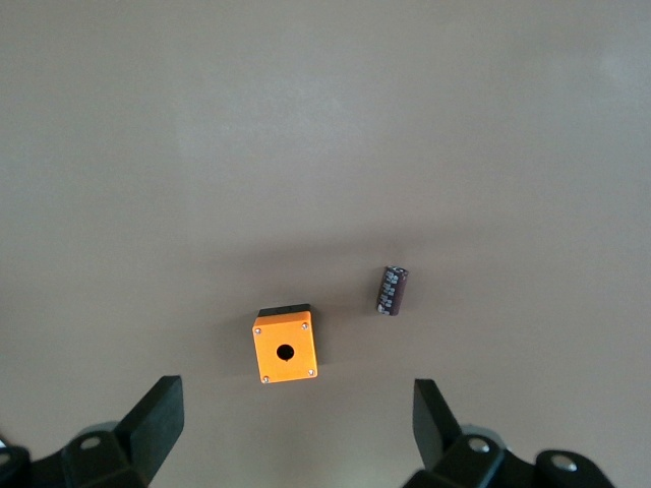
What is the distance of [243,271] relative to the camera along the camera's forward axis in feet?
1.738

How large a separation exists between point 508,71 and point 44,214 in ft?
2.038

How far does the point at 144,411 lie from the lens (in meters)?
0.123

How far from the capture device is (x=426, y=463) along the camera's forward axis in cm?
13.1

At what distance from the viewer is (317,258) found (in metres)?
0.531

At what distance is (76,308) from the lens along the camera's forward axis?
1.734ft

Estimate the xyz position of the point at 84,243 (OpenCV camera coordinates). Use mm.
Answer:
(-319, -3, 513)

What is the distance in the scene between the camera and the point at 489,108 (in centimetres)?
50.2

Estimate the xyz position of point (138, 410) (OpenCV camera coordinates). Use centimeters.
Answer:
(-6.0, 5.2, 12.4)

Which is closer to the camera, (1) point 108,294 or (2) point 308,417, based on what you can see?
(1) point 108,294

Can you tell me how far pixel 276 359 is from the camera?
1.614ft

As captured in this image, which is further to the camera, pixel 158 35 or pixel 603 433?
pixel 603 433

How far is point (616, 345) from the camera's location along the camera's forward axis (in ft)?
1.883

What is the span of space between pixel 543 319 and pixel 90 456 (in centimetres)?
59.3

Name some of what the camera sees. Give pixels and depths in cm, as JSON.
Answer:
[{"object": "small black cylinder", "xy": [393, 290], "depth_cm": 51.9}]

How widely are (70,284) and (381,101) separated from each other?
1.557 feet

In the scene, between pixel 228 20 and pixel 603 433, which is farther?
pixel 603 433

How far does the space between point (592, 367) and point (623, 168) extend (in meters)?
0.291
